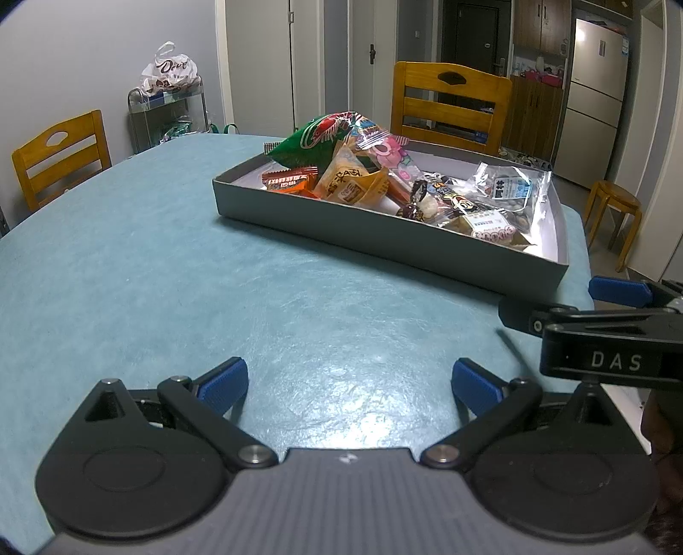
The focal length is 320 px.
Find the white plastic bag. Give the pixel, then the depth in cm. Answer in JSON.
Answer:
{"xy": [170, 70], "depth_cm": 96.4}

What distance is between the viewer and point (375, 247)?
0.231 meters

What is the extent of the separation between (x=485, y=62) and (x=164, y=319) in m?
4.255

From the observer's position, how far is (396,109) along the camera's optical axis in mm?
1027

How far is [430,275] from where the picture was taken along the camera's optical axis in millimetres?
222

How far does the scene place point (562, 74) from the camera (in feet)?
7.167

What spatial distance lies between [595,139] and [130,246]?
356.4cm

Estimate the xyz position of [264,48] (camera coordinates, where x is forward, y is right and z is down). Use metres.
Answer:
(1.956, -0.651, -1.902)

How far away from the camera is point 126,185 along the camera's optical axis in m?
0.401

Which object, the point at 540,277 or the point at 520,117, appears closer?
the point at 540,277

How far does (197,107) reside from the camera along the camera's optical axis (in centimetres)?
129.2

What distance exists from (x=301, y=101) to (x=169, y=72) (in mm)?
1460

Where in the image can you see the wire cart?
[167,113]

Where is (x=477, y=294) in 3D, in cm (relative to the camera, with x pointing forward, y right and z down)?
(20.6, 9.0, 0.6)

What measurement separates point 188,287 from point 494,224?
0.752 ft

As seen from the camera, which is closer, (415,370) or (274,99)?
(415,370)

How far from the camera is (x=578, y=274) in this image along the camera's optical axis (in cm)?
21.8

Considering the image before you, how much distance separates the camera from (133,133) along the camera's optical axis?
115.2 cm

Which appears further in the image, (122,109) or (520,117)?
(520,117)
